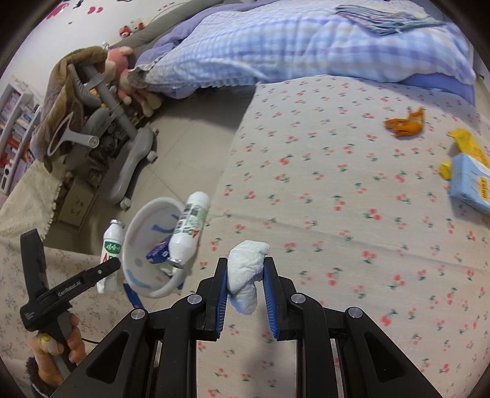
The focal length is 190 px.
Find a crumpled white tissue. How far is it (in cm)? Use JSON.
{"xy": [248, 269], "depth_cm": 10.4}
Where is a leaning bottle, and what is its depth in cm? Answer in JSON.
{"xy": [188, 230], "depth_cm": 24.3}
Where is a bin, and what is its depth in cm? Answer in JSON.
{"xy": [138, 245], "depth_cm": 36.0}
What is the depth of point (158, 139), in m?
1.103
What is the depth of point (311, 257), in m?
0.180
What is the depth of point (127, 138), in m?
1.232
